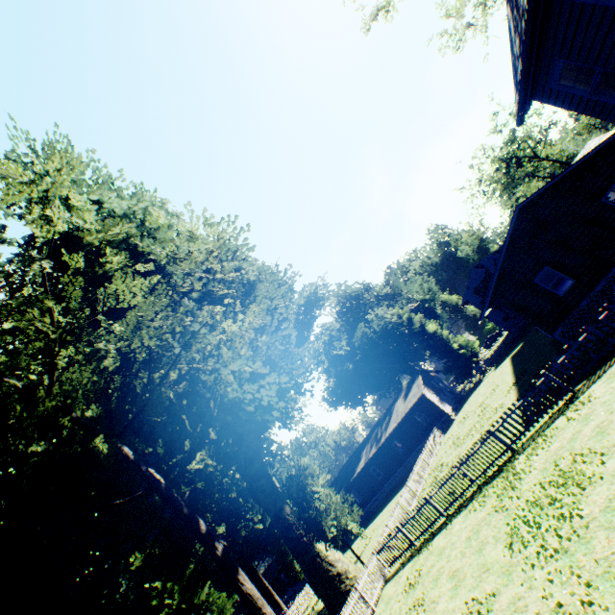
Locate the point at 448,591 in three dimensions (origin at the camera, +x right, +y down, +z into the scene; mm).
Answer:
(4703, 9487, 10273)

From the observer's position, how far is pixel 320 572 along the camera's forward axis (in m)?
21.6

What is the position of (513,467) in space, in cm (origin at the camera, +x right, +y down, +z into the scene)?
(845, 656, 1260)

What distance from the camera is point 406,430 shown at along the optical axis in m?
38.1

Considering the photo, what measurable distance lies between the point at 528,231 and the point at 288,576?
37.3m

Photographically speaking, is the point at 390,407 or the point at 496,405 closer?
the point at 496,405

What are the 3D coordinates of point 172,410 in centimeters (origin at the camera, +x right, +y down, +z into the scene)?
(-647, 495, 1473)

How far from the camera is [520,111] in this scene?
26.5ft

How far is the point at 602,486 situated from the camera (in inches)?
295

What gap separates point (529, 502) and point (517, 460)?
3508mm

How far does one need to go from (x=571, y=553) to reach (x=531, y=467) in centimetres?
503

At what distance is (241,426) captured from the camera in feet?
62.1

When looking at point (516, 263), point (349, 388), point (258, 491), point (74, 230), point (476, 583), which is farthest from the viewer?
point (349, 388)

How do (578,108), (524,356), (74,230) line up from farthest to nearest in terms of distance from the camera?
(524,356) → (74,230) → (578,108)

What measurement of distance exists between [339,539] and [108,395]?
17.1 meters

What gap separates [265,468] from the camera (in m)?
26.3

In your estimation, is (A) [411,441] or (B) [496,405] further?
(A) [411,441]

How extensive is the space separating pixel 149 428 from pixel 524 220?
74.1ft

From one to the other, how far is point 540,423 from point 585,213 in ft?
37.9

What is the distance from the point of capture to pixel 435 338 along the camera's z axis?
44438 mm

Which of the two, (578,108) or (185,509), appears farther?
(185,509)

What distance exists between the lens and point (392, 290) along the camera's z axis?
64875 mm

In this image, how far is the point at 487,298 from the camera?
18.5 metres
